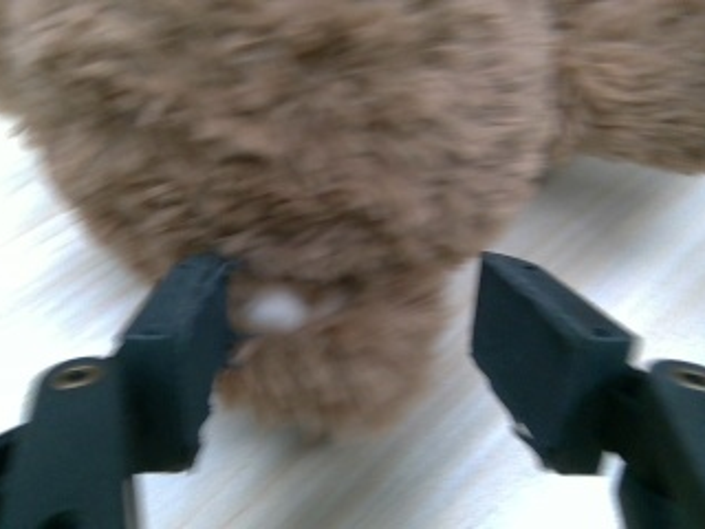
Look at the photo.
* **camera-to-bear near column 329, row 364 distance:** 93 millimetres
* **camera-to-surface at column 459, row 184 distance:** 92 millimetres
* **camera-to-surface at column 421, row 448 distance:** 137 millimetres
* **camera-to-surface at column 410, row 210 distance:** 90 millimetres
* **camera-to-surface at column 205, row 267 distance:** 86 millimetres
